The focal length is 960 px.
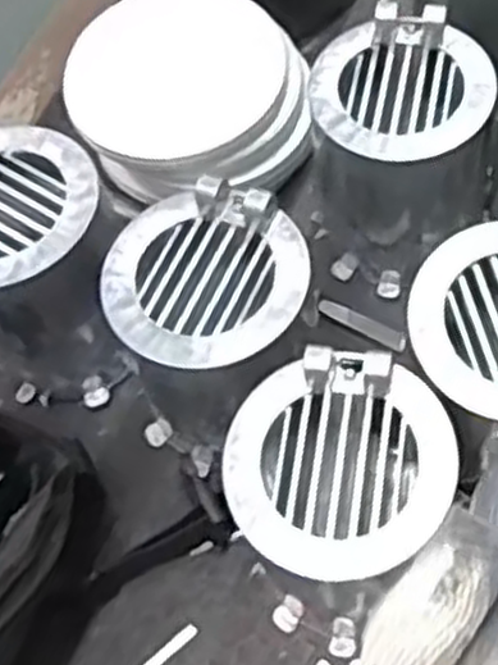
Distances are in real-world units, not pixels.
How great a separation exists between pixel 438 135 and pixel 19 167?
0.640 ft

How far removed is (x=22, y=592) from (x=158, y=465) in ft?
0.418

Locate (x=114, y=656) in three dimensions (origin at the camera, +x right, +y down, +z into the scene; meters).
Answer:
(-0.060, 0.146, 0.454)

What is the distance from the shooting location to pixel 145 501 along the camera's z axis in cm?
48.6

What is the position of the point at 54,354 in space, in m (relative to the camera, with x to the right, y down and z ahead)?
(-0.092, 0.010, 0.468)

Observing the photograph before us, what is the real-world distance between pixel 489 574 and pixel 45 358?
294mm

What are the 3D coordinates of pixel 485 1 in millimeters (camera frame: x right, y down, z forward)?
(127, -177, 493)

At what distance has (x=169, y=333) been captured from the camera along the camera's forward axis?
39.9cm

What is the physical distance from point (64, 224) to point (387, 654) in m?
0.261

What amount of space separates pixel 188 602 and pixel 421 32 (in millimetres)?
292

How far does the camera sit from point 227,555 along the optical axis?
465mm

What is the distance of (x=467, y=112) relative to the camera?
1.419 feet

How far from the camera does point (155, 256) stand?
0.418m

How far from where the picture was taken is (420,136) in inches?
16.89

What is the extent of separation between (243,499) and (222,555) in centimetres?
11.0

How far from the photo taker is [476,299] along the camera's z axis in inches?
15.24

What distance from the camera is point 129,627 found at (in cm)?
45.8

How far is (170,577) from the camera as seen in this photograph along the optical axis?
465 mm
